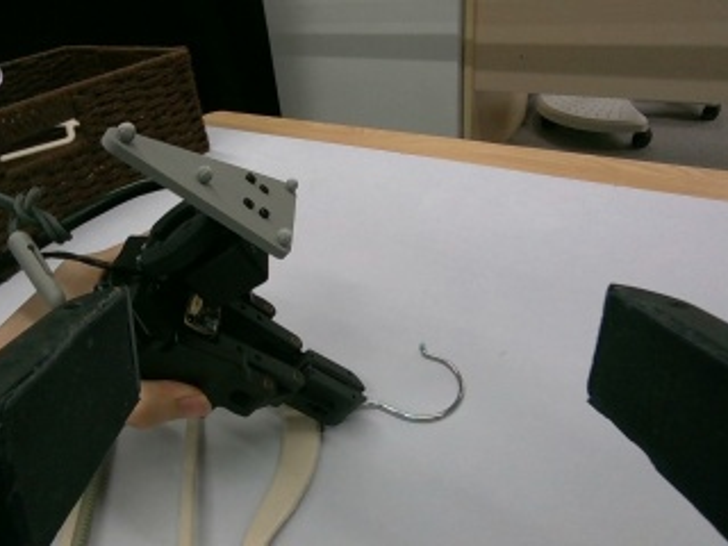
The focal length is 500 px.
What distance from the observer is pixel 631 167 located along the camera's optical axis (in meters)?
0.491

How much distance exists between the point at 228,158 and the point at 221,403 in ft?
1.371

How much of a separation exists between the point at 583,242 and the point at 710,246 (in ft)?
0.251

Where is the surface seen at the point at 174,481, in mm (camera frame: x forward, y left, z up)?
(240, 96, -105)

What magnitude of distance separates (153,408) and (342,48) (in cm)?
160.4

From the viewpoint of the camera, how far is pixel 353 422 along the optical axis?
263 mm

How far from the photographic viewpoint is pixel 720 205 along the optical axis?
1.272 feet

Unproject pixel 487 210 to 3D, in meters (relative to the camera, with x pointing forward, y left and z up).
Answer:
(0.417, -0.100, 0.051)

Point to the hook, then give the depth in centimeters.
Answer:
(460,392), 27.2 centimeters

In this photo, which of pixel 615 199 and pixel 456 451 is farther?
pixel 615 199

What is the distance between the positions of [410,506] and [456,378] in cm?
7.9

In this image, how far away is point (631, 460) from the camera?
9.25 inches

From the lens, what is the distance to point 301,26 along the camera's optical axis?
1.605 meters

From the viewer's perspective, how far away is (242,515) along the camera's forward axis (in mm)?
225

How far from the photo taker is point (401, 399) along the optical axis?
272mm

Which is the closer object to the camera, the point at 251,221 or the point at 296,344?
the point at 251,221

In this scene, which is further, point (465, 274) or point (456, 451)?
point (465, 274)

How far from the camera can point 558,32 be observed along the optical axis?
1.348 m
